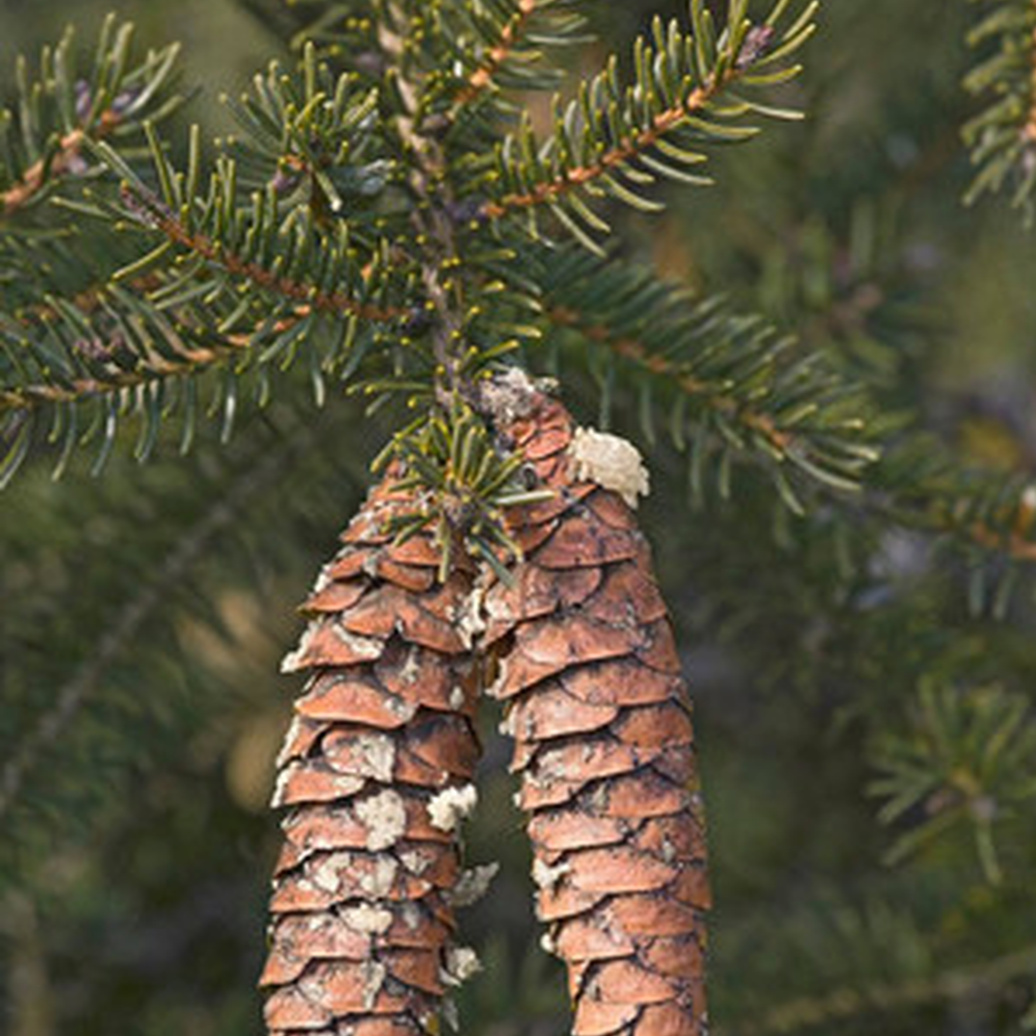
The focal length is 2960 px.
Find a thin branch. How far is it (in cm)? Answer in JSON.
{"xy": [258, 271], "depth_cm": 41.5}
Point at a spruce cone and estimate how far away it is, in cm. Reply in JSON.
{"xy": [369, 888], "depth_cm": 40.8}
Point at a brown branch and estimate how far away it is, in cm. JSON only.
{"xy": [518, 15], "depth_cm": 42.6}
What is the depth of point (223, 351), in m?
0.427
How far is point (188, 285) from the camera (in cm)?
42.1
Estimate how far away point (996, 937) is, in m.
0.596
